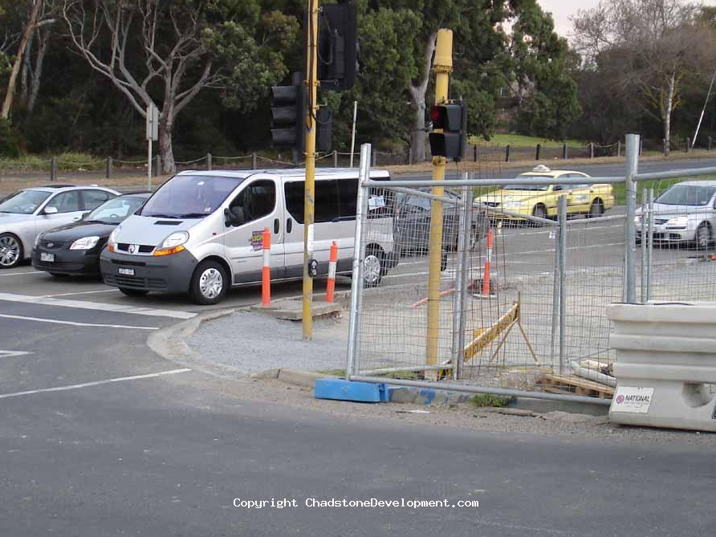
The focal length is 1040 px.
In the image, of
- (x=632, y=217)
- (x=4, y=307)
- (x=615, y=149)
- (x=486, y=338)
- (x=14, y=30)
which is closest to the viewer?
(x=632, y=217)

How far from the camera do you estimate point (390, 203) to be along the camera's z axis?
374 inches

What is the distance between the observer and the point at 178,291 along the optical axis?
50.4ft

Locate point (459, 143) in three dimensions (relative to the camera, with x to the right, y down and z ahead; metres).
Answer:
(1.06, -1.31, 10.76)

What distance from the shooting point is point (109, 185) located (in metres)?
41.5

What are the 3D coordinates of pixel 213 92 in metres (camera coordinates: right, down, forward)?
(-7.51, -9.11, 53.49)

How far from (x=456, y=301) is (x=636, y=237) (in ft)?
5.52

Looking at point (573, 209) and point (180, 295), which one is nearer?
point (573, 209)

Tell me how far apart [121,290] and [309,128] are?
5614 millimetres

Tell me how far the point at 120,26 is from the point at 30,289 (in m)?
33.7

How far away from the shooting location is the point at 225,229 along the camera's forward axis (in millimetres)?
15835

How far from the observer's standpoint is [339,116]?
166 feet

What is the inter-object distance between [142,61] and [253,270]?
3822cm

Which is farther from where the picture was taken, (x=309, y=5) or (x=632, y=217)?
(x=309, y=5)

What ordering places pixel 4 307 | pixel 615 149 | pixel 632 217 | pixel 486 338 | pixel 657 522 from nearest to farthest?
pixel 657 522, pixel 632 217, pixel 486 338, pixel 4 307, pixel 615 149

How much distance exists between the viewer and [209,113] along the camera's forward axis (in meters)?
54.0

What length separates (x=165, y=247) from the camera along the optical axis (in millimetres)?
15272

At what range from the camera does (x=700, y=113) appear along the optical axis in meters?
68.2

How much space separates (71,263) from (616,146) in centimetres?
5084

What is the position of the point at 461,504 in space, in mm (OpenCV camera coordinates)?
(587, 1343, 5934)

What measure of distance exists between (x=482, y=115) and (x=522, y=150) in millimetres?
10026

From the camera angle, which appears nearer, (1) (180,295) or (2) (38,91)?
(1) (180,295)

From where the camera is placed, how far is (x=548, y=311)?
30.8ft
